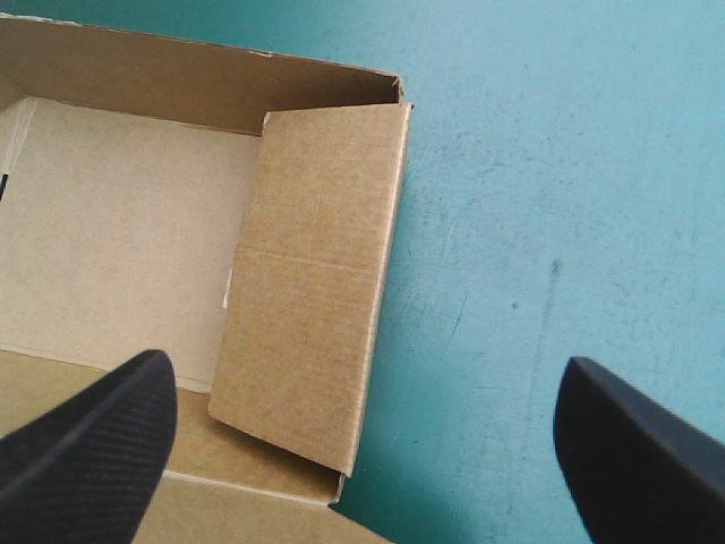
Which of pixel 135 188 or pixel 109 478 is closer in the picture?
pixel 109 478

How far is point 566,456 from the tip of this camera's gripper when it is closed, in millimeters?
43

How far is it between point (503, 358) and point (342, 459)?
0.502 feet

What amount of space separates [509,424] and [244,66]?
0.266 meters

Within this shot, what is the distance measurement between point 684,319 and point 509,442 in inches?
5.38

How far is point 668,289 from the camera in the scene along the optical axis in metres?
0.362

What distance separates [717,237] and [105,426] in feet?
1.284

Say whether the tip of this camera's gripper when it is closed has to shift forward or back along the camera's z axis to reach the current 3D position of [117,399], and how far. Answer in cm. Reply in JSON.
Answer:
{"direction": "back", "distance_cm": 2.7}

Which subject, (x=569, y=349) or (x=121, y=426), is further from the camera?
(x=569, y=349)

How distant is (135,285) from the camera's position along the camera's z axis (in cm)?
38.3

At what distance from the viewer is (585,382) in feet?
0.355

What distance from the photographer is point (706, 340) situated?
355mm

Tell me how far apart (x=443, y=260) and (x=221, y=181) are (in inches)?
6.44

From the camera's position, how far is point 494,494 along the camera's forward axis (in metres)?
0.344

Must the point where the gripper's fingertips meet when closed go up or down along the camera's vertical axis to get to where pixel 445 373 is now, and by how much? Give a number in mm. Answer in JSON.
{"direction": "down", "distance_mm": 50}

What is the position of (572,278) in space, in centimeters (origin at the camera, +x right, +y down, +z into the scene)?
(13.8, 2.1, 36.7)

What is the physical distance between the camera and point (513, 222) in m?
0.377

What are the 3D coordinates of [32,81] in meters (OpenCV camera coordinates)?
(-0.224, -0.112, 0.386)

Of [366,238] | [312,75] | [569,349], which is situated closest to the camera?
[366,238]

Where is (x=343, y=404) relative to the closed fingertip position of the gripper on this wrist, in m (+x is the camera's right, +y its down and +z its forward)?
(-0.009, 0.038, 0.127)

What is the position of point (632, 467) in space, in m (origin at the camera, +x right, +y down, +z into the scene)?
(0.045, 0.036, 0.093)

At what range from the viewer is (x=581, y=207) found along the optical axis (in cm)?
37.7

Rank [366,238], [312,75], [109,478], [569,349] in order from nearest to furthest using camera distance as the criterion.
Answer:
[109,478] < [366,238] < [312,75] < [569,349]

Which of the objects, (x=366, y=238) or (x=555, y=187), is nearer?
(x=366, y=238)

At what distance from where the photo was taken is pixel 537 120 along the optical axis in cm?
39.1

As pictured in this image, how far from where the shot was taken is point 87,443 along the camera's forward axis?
87 millimetres

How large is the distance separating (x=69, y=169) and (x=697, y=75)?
17.54 inches
